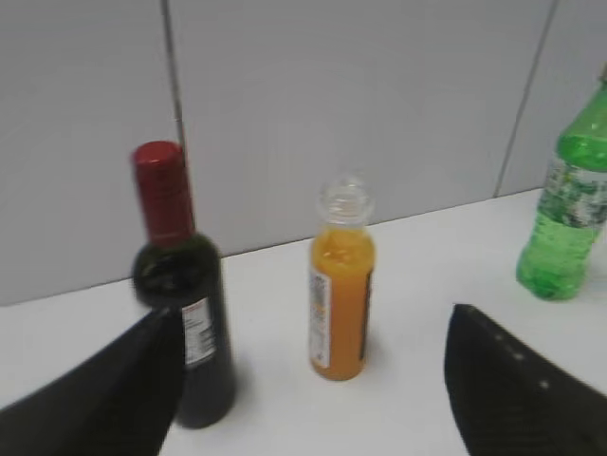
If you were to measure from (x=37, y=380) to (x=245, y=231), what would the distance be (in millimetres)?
244

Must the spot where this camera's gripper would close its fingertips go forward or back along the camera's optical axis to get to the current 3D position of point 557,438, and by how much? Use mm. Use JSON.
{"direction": "back", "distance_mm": 50}

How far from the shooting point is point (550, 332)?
453 millimetres

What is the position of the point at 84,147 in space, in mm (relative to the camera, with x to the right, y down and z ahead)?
(-198, -60, 420)

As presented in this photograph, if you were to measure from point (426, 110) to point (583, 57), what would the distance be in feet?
0.713

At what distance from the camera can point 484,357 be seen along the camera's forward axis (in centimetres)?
9.6

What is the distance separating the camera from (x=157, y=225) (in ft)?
0.923

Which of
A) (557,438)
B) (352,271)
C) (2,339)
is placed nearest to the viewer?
(557,438)

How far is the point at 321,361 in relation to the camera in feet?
1.285

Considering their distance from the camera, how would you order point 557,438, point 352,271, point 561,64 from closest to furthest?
1. point 557,438
2. point 352,271
3. point 561,64

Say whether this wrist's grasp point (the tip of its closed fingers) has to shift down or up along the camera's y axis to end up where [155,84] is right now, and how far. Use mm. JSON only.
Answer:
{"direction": "up", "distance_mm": 148}

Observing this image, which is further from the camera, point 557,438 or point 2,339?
point 2,339

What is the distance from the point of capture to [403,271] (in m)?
0.516

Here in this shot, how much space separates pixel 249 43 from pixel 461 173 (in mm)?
335

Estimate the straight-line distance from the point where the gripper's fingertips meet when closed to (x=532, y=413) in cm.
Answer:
5.5

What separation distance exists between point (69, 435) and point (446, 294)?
0.463 metres

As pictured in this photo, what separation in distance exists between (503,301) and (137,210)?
0.387 meters

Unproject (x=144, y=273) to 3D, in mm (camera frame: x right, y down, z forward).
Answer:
(-100, 36, 289)

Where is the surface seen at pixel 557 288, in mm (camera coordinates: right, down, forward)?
(256, 75, 479)

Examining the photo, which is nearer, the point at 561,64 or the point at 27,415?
the point at 27,415

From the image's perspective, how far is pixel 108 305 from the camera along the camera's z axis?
471mm

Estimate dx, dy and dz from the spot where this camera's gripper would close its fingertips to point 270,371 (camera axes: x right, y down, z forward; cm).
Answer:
(-3.3, 10.5, 28.8)

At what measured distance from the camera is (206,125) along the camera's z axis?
0.452 meters

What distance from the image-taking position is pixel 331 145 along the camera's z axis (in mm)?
518

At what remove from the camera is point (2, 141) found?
1.292ft

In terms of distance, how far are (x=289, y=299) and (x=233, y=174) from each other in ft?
0.473
